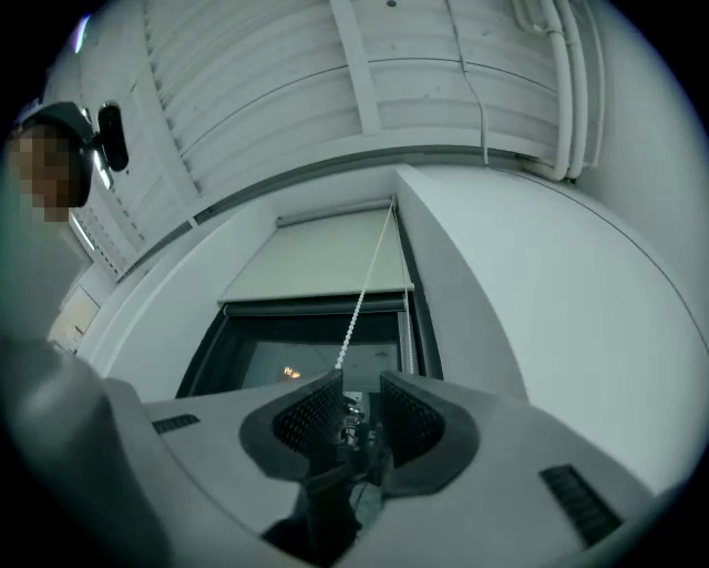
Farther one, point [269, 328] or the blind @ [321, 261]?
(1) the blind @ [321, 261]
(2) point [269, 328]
1
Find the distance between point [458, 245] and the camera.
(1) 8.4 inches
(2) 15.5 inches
1
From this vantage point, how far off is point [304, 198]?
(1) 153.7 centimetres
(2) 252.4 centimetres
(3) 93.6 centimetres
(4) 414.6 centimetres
3
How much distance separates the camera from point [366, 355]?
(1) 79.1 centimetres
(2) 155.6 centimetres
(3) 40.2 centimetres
3
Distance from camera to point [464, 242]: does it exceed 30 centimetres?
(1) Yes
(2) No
2
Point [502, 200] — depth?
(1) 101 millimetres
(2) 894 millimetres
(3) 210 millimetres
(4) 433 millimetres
4
